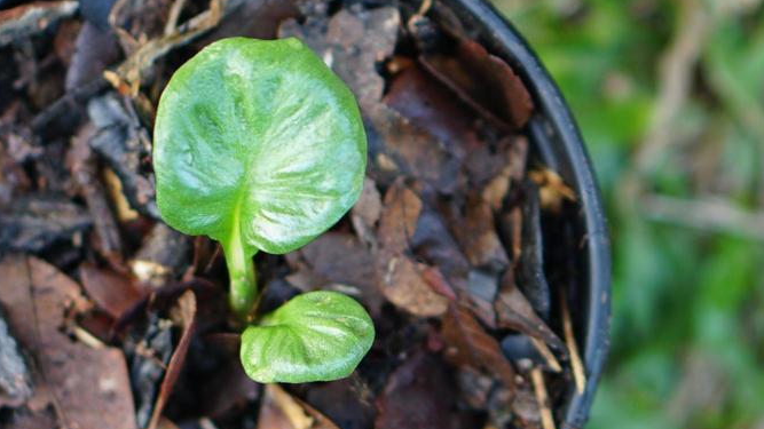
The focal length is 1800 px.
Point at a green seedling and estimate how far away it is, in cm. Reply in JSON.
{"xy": [266, 189], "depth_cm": 23.8}
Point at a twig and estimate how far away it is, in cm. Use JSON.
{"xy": [175, 360], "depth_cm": 24.9}
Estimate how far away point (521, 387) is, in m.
0.261
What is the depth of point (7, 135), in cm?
26.2
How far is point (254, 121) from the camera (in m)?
0.235
